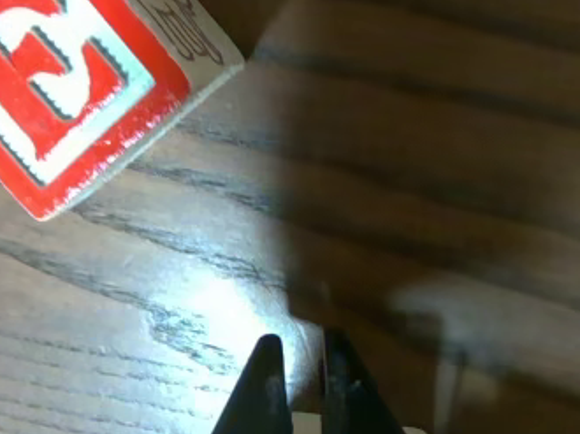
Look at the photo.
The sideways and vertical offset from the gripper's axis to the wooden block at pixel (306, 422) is 4 millimetres to the right and 21 millimetres down.
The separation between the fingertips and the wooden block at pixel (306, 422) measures 24 millimetres.
